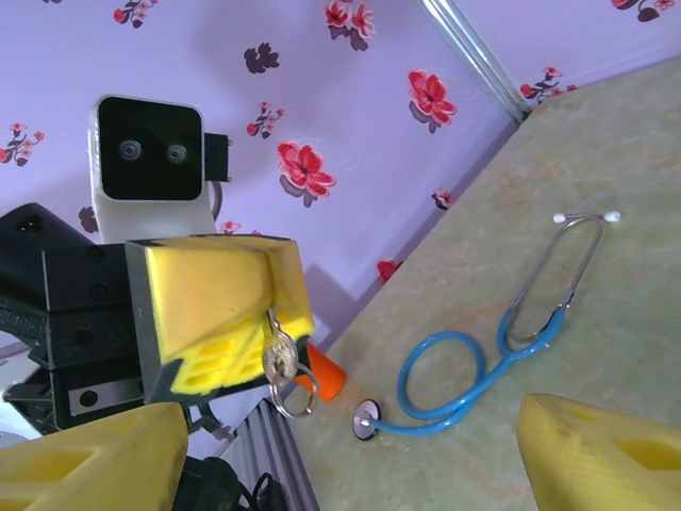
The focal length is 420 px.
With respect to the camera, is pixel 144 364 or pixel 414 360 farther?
pixel 414 360

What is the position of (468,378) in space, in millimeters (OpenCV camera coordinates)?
(126, 123, 414)

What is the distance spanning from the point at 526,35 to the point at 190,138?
0.697 m

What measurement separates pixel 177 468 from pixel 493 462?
0.313m

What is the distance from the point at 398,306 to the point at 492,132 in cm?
43.2

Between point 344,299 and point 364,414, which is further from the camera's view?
point 344,299

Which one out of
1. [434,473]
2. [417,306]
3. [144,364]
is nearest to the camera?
[144,364]

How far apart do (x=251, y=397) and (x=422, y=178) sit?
20.22 inches

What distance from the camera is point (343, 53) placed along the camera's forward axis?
71.8 centimetres

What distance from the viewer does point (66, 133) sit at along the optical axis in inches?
23.87

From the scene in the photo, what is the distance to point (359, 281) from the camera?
775mm

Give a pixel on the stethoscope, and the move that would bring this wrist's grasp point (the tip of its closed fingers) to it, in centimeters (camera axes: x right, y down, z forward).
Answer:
[486,373], offset (13.8, 7.7, 30.9)

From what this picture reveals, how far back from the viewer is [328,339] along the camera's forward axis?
77.0 cm

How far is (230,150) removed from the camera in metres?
0.684

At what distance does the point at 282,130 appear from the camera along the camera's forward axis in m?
0.705

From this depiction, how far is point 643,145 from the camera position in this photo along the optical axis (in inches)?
18.21

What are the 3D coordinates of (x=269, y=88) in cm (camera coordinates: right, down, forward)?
(-12.4, -28.0, 69.1)

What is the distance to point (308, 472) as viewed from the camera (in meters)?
0.501
